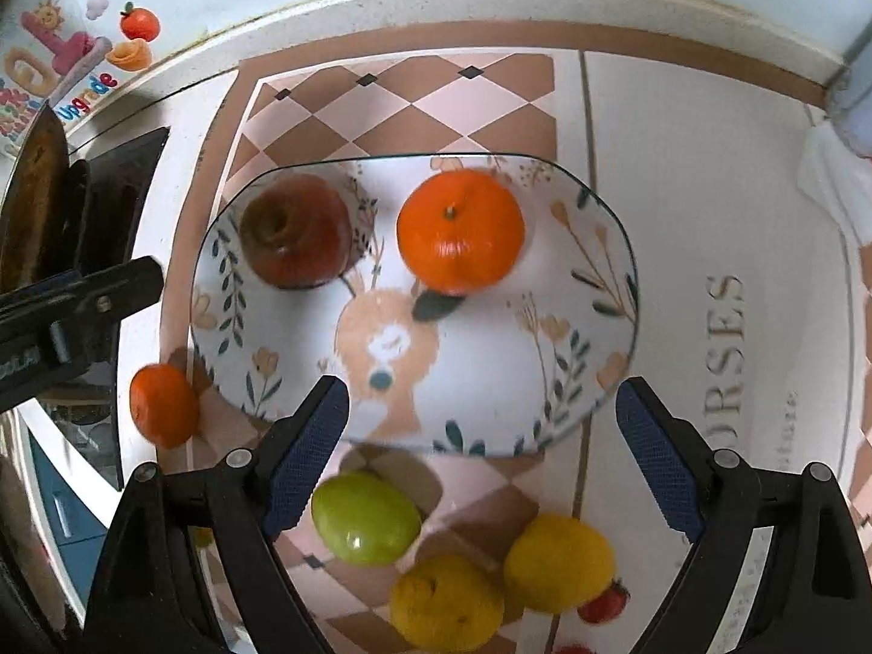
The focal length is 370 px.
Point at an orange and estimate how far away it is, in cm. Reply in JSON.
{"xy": [461, 229], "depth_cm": 16.2}
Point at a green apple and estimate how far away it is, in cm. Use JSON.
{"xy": [366, 518], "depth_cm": 14.7}
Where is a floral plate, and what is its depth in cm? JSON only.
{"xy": [593, 292], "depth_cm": 19.1}
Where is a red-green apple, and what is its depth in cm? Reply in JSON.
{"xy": [297, 231], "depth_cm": 16.2}
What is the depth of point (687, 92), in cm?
22.8
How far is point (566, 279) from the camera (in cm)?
19.8
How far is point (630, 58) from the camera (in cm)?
23.8
